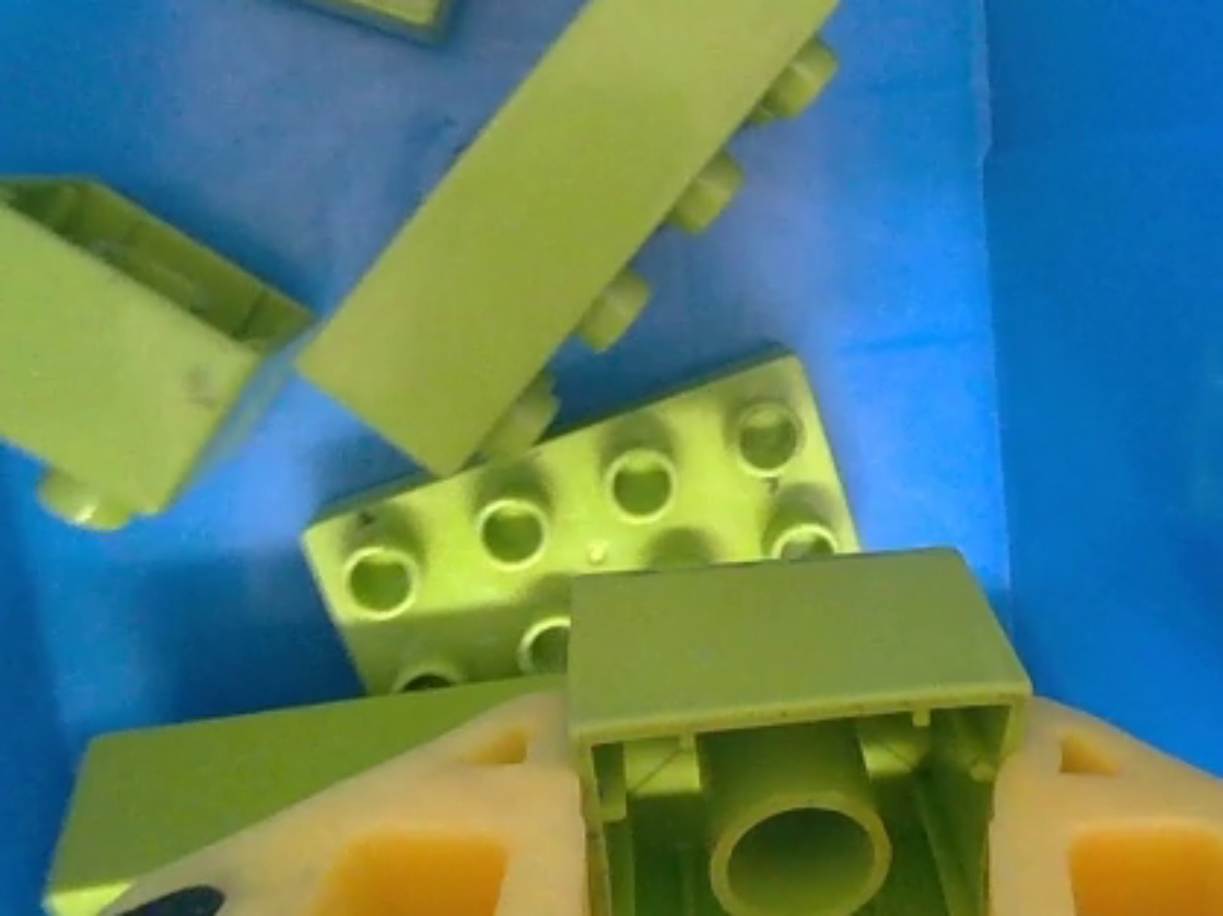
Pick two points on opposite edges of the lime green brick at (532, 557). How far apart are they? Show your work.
Physical size ≈ 6.3 cm
Edges: (336, 624), (832, 456)
Apparent size = √((832 − 336)² + (624 − 456)²) = 524 px
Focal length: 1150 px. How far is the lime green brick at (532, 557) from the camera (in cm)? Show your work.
Depth = focal length × physical size ÷ apparent size = 1150 × 6.3 ÷ 524 = 13.8 cm
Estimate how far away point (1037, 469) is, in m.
0.149
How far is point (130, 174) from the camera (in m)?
0.134
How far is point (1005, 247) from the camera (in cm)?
15.0
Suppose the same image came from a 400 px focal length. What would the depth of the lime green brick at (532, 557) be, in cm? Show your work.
Depth = focal length × physical size ÷ apparent size = 400 × 6.3 ÷ 524 = 4.8 cm
